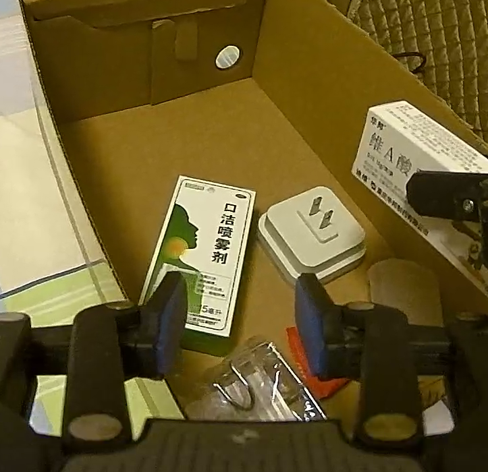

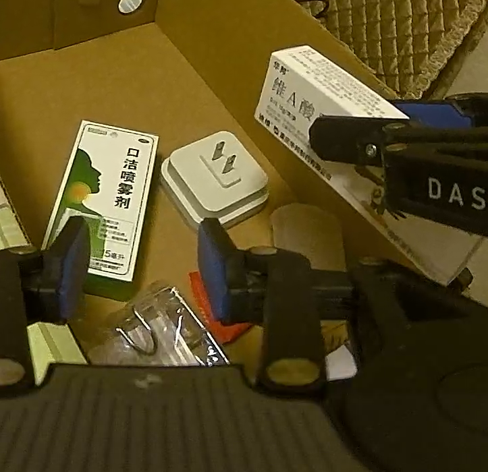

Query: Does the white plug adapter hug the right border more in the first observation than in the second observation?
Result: Yes.
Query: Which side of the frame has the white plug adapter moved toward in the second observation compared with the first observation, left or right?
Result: Left.
